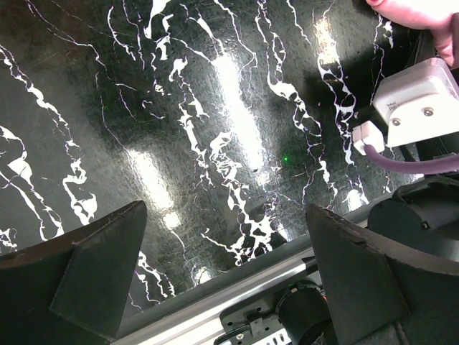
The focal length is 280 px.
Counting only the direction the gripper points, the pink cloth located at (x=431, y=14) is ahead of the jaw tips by 199 millimeters.
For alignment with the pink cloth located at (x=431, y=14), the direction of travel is right.
